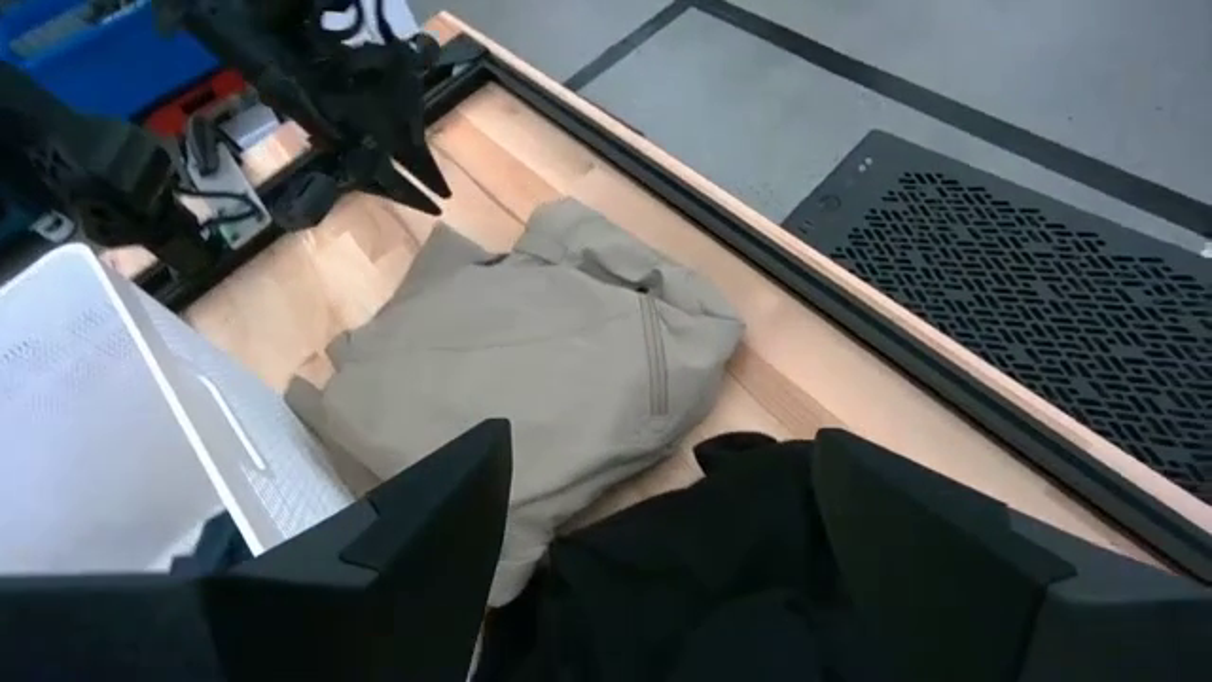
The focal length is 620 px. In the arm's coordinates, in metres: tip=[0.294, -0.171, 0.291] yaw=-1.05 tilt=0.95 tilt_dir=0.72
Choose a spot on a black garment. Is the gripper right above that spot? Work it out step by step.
Black garment: pixel (688, 593)
Spot straight below the gripper: (755, 622)
Offset right in the picture ≈ -0.030 m
Offset up in the picture ≈ 0.014 m
Picture right, in the arm's axes = (cos(yaw), sin(yaw)) = (cos(-1.05), sin(-1.05)) = (0.498, -0.867)
Picture up, in the arm's axes = (-sin(yaw), cos(yaw)) = (0.867, 0.498)
Move = offset right · picture right + offset up · picture up = -0.030 · (0.498, -0.867) + 0.014 · (0.867, 0.498) = (-0.003, 0.033) m
Target = tip + move = (0.294, -0.171) + (-0.003, 0.033) = (0.291, -0.138) m
Distance to move = √((-0.003)² + 0.033²) = 0.033 m
Lined up (within 0.02 m)? 0.033 ≥ 0.02, so no
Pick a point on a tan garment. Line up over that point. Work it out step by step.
Tan garment: pixel (565, 334)
Spot straight below the gripper: (755, 622)
Offset right in the picture ≈ -0.108 m
Offset up in the picture ≈ 0.191 m
Picture right, in the arm's axes = (cos(yaw), sin(yaw)) = (cos(-1.05), sin(-1.05)) = (0.498, -0.867)
Picture up, in the arm's axes = (-sin(yaw), cos(yaw)) = (0.867, 0.498)
Move = offset right · picture right + offset up · picture up = -0.108 · (0.498, -0.867) + 0.191 · (0.867, 0.498) = (0.112, 0.189) m
Target = tip + move = (0.294, -0.171) + (0.112, 0.189) = (0.406, 0.018) m
Distance to move = √(0.112² + 0.189²) = 0.220 m
Lined up before the move (within 0.02 m)? 0.220 ≥ 0.02, so no
